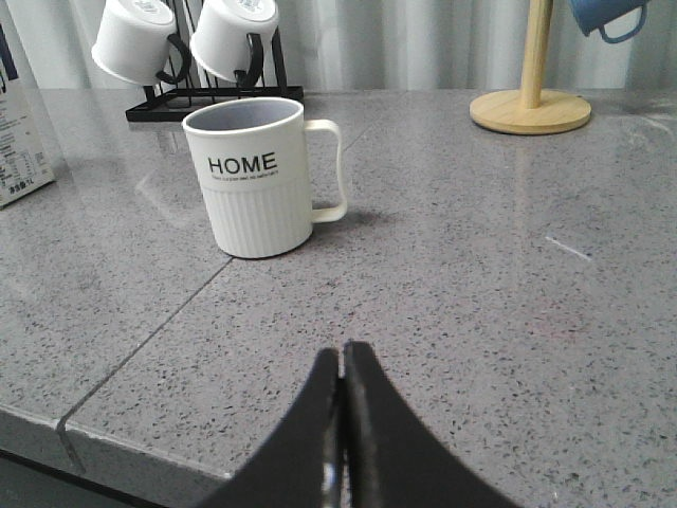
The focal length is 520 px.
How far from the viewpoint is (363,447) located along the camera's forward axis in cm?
7.8

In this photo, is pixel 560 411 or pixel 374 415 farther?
pixel 560 411

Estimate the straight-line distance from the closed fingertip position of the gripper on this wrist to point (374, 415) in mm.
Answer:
34

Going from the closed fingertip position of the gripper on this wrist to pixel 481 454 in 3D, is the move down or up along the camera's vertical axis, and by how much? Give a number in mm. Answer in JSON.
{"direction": "down", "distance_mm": 57}

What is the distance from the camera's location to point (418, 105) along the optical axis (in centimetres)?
67.5

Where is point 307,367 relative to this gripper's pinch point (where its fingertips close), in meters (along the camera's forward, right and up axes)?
(0.157, -0.018, -0.034)

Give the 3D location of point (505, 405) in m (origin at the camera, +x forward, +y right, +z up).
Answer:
(0.242, 0.078, -0.076)

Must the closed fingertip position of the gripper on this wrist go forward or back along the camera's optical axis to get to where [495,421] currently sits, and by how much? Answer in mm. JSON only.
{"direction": "forward", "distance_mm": 118}

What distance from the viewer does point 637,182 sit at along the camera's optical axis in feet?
1.407

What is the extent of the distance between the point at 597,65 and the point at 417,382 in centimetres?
62.7

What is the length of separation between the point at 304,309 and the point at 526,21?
1.750ft

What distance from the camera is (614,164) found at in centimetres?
46.4

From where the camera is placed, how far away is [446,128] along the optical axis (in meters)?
0.588

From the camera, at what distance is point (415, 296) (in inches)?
12.59

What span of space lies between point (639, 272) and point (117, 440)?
306 mm

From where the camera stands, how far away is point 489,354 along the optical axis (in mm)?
272

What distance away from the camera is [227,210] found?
13.97 inches

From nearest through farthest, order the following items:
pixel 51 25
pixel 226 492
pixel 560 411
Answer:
pixel 226 492 → pixel 560 411 → pixel 51 25

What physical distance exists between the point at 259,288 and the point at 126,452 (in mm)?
129

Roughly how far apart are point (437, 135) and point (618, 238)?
254mm

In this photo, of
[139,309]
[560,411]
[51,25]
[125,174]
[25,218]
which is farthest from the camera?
[51,25]

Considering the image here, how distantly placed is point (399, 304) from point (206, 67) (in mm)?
444

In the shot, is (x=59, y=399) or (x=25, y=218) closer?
(x=59, y=399)

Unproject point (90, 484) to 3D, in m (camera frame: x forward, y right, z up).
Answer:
(0.268, -0.125, -0.123)

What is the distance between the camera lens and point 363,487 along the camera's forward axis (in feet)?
0.245

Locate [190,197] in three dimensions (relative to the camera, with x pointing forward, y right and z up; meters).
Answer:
(0.482, -0.134, 0.041)
